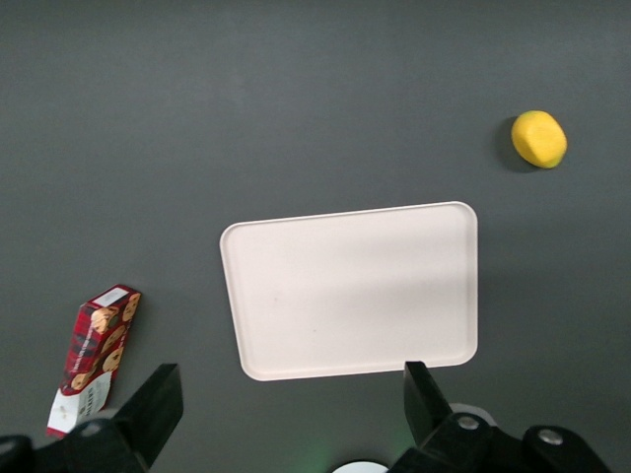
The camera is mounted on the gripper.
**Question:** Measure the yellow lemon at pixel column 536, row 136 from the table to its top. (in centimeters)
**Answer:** ~4.0 centimetres.

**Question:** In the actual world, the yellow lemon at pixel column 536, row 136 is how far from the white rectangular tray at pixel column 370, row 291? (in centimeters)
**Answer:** ~30.8 centimetres.

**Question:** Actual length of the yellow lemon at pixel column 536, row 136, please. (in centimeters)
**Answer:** ~8.0 centimetres.

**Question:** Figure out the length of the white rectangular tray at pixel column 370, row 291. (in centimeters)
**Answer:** ~37.8 centimetres.

